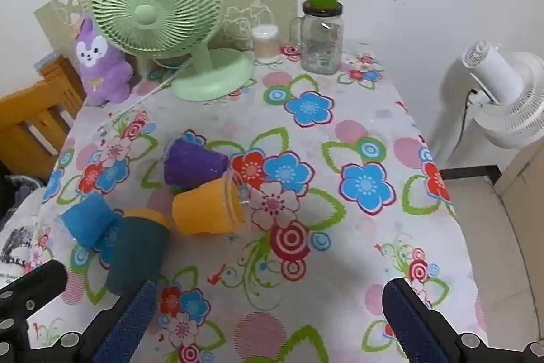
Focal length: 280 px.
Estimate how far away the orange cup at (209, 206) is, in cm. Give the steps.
True size ≈ 6.2 cm
Edges: (200, 185), (222, 233)
Apparent size = √((222 - 200)² + (233 - 185)²) = 53 px
Distance from the camera = focal length × true size / apparent size = 280 × 6.2 / 53 = 32.8 cm
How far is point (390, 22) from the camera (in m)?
0.525
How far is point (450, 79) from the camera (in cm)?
66.5
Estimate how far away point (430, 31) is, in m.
0.532
